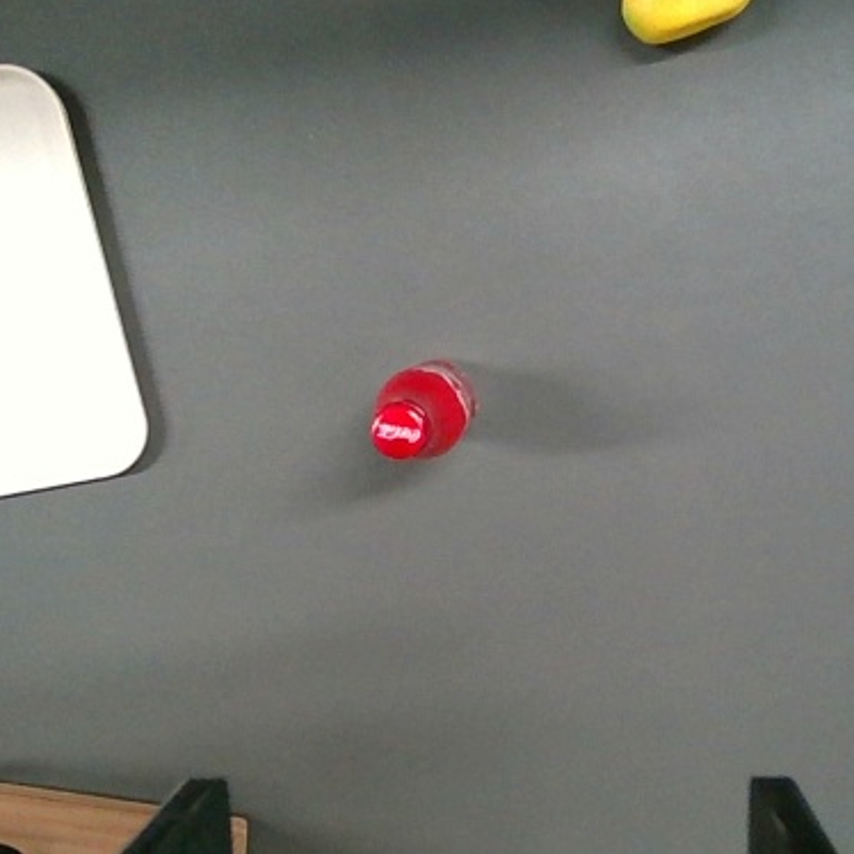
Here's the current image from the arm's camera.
how much distance between gripper fingers and the bottle
Round it. Use a full sentence. The bottle is located 33 centimetres from the end effector's fingertips.
